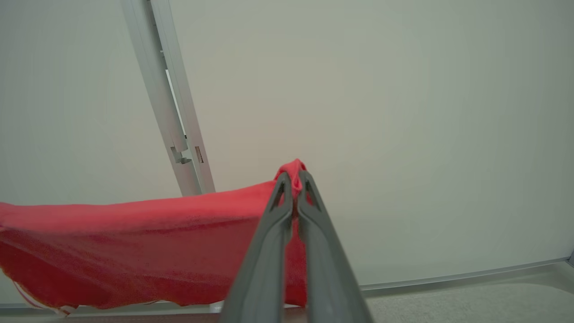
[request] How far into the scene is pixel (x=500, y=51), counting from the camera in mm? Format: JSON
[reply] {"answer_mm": 384}
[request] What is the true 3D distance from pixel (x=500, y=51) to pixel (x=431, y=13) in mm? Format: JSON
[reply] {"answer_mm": 154}
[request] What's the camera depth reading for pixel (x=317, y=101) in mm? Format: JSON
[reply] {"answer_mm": 414}
